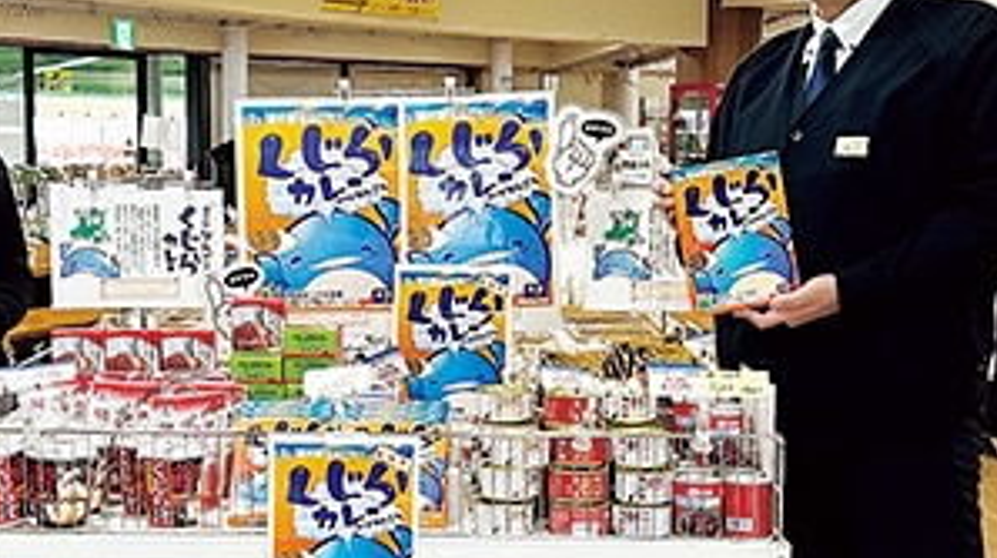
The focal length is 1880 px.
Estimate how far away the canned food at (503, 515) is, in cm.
254.9
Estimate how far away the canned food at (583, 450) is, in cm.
252.0
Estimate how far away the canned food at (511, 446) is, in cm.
253.9
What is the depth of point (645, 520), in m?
2.521
